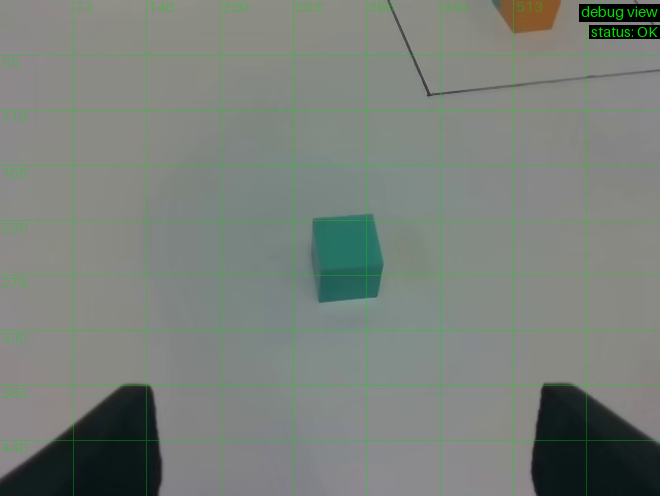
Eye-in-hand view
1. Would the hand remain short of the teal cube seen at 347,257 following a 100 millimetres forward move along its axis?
Yep
